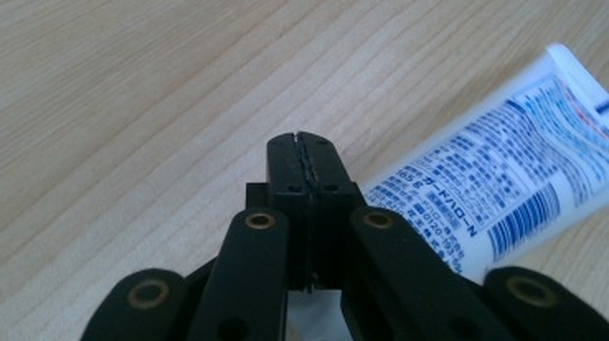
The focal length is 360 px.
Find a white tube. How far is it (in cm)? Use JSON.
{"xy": [542, 188], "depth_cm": 11.7}
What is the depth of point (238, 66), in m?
0.152
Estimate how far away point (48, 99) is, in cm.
14.5
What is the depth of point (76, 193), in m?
0.132
